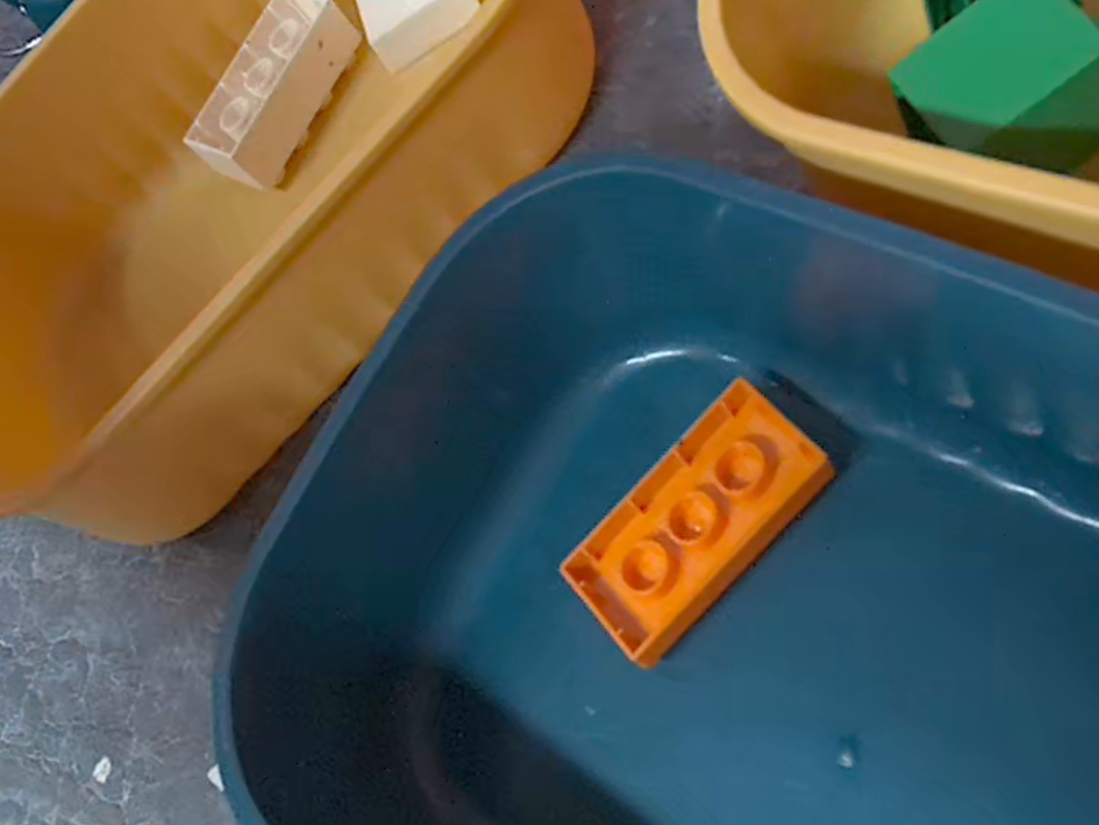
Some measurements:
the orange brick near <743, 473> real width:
3cm.
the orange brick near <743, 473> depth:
27cm.
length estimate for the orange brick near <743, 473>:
6cm.
